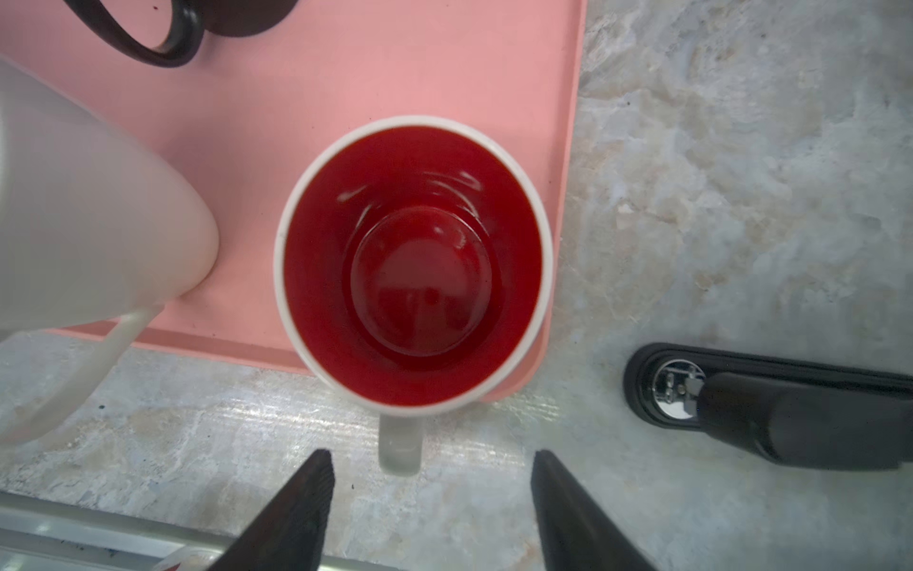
Operator: which direction should the robot hand go, and how much, to face the black gadget near (766, 395) straight on
Report lengths in centimetres.
Robot: right: 12.5, then up: 0.0
Operator: Looking down the gripper's axis, how far ahead of the tips is the black gadget near (766, 395)? Report lengths in centimetres.
Robot: 2.6
